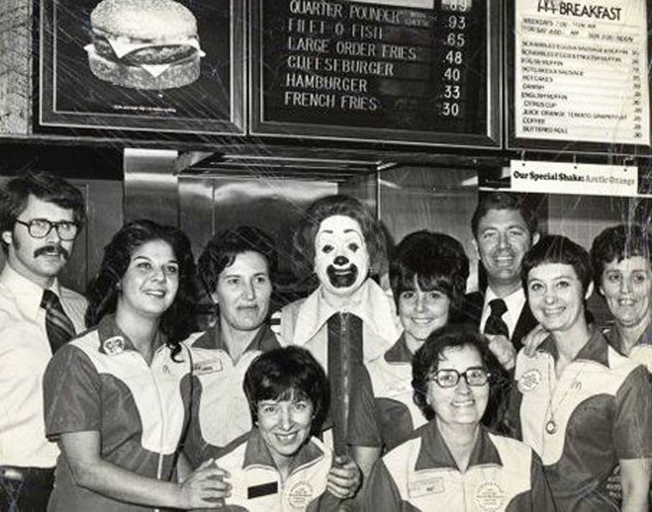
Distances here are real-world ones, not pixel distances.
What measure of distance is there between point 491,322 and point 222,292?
0.64 meters

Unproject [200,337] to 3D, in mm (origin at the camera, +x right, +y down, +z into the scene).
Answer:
(-273, 177, 2037)

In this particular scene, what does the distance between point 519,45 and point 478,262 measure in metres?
0.54

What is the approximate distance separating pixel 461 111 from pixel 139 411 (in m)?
1.00

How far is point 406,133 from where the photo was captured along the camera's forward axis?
2.16 meters

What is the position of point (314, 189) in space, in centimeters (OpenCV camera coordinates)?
(-3, -15, 212)

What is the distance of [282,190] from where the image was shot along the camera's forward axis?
210 centimetres

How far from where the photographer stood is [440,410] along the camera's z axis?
2.12m

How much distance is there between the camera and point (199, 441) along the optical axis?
2.02 metres

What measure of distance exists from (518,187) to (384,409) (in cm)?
62

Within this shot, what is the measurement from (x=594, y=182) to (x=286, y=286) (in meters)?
0.83

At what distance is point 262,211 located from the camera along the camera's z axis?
6.86 ft

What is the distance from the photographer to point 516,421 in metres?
2.22

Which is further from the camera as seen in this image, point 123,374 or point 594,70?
point 594,70

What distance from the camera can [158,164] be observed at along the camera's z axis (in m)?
2.00

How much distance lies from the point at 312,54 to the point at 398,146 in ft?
0.94

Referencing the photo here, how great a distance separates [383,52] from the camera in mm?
2141

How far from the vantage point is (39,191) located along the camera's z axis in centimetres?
193

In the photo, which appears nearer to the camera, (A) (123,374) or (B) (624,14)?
(A) (123,374)

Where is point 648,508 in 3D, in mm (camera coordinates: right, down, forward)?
(763, 599, 2221)
